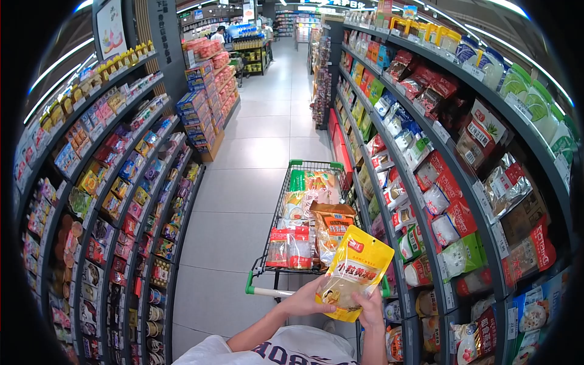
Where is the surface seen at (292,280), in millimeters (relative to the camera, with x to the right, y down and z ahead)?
(-56, 753, 1437)

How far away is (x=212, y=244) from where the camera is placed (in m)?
1.617

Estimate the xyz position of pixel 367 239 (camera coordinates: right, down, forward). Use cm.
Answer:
(17.8, 12.6, 44.8)

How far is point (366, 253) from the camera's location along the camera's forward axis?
431 mm

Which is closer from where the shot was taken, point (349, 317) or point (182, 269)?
point (349, 317)

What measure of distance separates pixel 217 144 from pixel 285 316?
93.58 inches

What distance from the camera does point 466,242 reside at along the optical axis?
0.422 meters

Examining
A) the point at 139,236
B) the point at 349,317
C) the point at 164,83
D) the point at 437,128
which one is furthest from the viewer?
the point at 164,83

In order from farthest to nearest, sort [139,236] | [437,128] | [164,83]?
[164,83] > [139,236] > [437,128]

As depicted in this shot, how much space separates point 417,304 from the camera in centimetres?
66.2

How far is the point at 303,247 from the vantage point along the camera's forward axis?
794 mm

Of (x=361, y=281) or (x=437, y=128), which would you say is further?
(x=437, y=128)

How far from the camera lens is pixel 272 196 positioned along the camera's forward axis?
1.909 meters

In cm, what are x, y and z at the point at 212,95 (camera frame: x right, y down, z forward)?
(-105.4, -117.1, 190.3)

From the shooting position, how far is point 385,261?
1.430 feet

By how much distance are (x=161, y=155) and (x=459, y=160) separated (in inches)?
80.38

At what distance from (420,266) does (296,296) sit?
2.089ft

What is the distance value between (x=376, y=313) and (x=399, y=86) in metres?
0.987

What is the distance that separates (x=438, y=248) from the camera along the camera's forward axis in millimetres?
539

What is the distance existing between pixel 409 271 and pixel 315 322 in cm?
91.2

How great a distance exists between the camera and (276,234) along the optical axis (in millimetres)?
822

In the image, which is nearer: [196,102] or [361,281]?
[361,281]

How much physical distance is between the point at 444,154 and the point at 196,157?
2.220 metres
